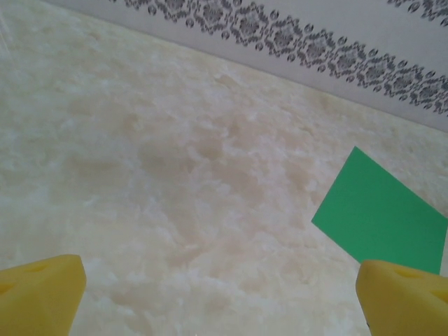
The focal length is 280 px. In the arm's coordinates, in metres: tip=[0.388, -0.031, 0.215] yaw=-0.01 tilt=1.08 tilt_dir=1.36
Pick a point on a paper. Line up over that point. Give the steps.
Paper: at (381, 213)
Going straight down, the gripper lands at: (144, 320)
Gap right in the picture ≈ 0.323 m
Gap up in the picture ≈ 0.149 m
Picture right, in the arm's axes = (cos(yaw), sin(yaw)) = (cos(-0.01), sin(-0.01)) = (1.000, -0.010)
Picture up, in the arm's axes = (-sin(yaw), cos(yaw)) = (0.010, 1.000)
Move = gap right × picture right + gap up × picture up = 0.323 × (1.000, -0.010) + 0.149 × (0.010, 1.000) = (0.324, 0.146) m
Target = tip + move = (0.388, -0.031) + (0.324, 0.146) = (0.712, 0.115) m
Length of the move = √(0.324² + 0.146²) = 0.355 m
Lined up before the move (within 0.02 m)? 0.355 ≥ 0.02, so no
